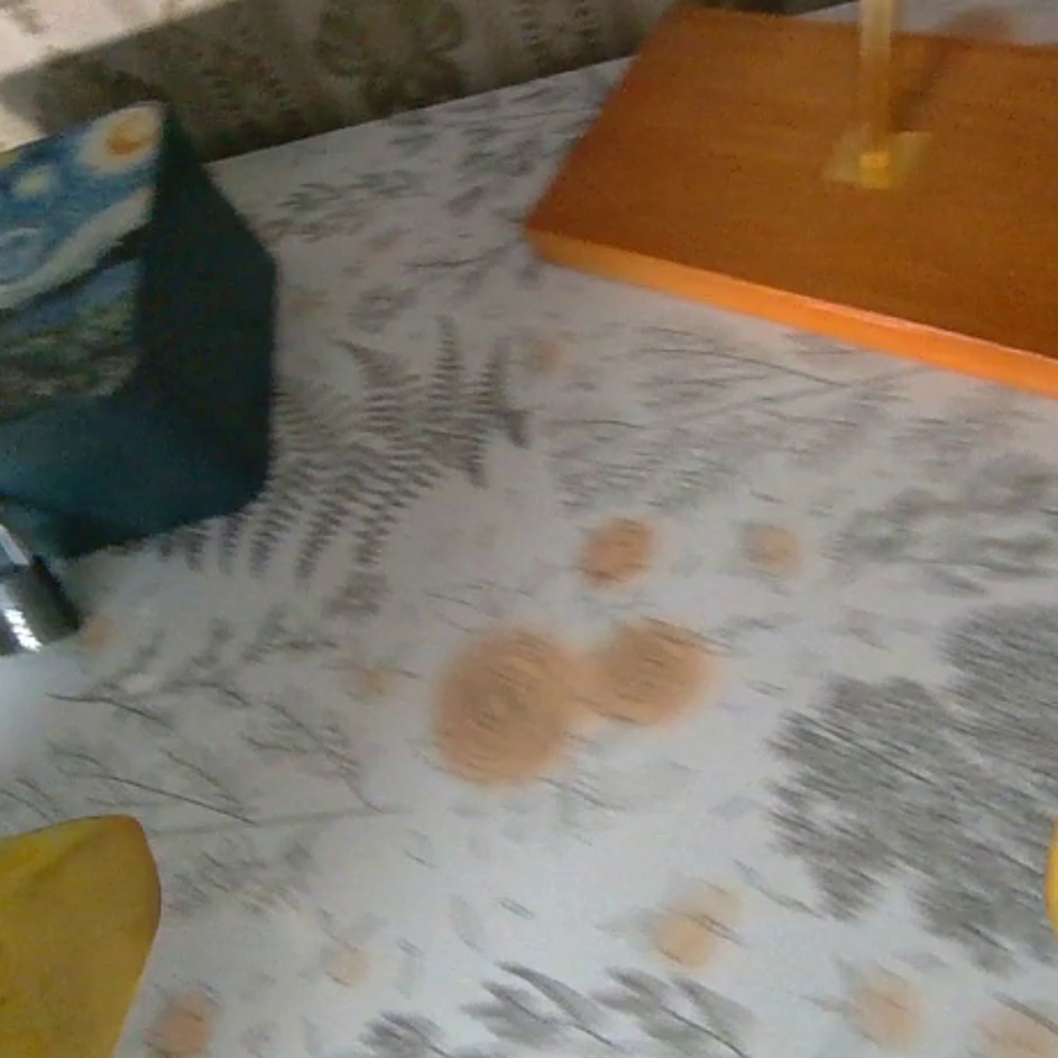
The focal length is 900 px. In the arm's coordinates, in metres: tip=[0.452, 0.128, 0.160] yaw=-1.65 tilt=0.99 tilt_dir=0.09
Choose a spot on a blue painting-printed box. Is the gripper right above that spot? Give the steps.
Blue painting-printed box: pixel (79, 355)
Spot straight below the gripper: (755, 953)
Error right in the picture ~ -0.167 m
Error up in the picture ~ 0.156 m
Picture right, in the arm's axes = (cos(yaw), sin(yaw)) = (cos(-1.65), sin(-1.65)) = (-0.079, -0.997)
Picture up, in the arm's axes = (-sin(yaw), cos(yaw)) = (0.997, -0.079)
Move = error right * picture right + error up * picture up = -0.167 * (-0.079, -0.997) + 0.156 * (0.997, -0.079) = (0.169, 0.154) m
New position = tip + move = (0.452, 0.128) + (0.169, 0.154) = (0.621, 0.282) m
Length of the move = sqrt(0.169**2 + 0.154**2) = 0.229 m
Lined up (within 0.02 m)? 0.229 >= 0.02, so no
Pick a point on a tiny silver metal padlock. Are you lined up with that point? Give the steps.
Tiny silver metal padlock: pixel (10, 589)
Spot straight below the gripper: (755, 953)
Error right in the picture ~ -0.227 m
Error up in the picture ~ 0.113 m
Picture right, in the arm's axes = (cos(yaw), sin(yaw)) = (cos(-1.65), sin(-1.65)) = (-0.079, -0.997)
Picture up, in the arm's axes = (-sin(yaw), cos(yaw)) = (0.997, -0.079)
Move = error right * picture right + error up * picture up = -0.227 * (-0.079, -0.997) + 0.113 * (0.997, -0.079) = (0.131, 0.217) m
New position = tip + move = (0.452, 0.128) + (0.131, 0.217) = (0.583, 0.345) m
Length of the move = sqrt(0.131**2 + 0.217**2) = 0.253 m
Lined up (within 0.02 m)? 0.253 >= 0.02, so no
